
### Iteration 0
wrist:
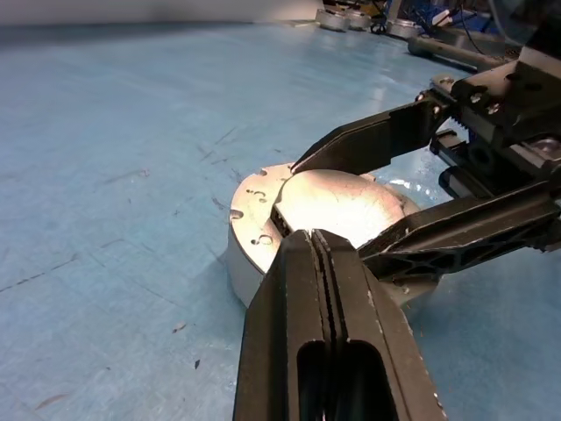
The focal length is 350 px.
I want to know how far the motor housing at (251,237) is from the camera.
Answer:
125 millimetres

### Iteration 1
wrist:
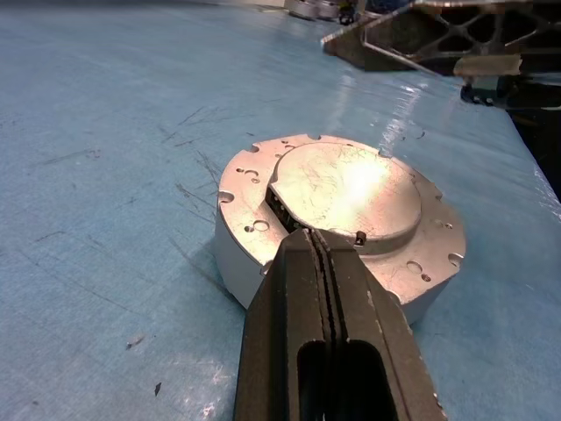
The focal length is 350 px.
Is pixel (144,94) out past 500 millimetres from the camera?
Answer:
No
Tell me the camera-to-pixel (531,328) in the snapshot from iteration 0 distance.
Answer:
162 millimetres
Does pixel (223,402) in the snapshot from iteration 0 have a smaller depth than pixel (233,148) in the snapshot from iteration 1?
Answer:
Yes
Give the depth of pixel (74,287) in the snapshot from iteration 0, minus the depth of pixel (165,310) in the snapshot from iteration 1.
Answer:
24 millimetres
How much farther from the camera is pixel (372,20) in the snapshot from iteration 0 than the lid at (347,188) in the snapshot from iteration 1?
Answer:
815 millimetres
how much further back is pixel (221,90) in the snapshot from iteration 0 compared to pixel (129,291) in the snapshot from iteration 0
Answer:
229 millimetres
